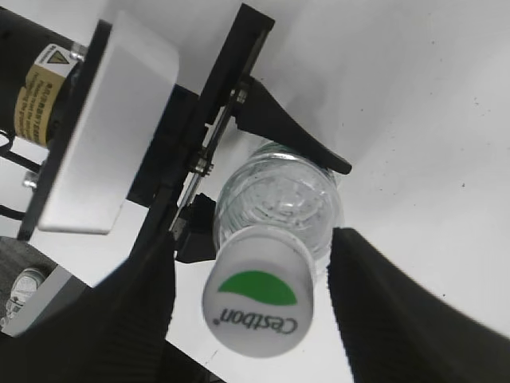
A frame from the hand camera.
**Question:** how wide the white cap at column 257, row 302 is (cm)? Roughly is fine.
**Answer:** Roughly 3 centimetres.

**Question:** Of the bottle at column 276, row 215 and the white cap at column 257, row 302, which is a longer way from the camera?
**Answer:** That's the bottle.

